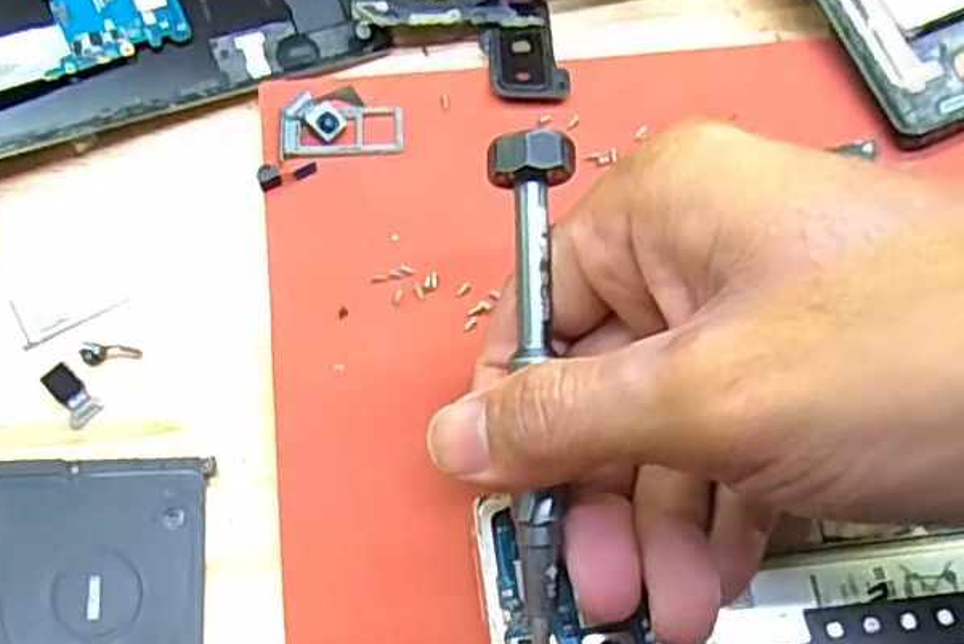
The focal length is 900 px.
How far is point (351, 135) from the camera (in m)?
0.238
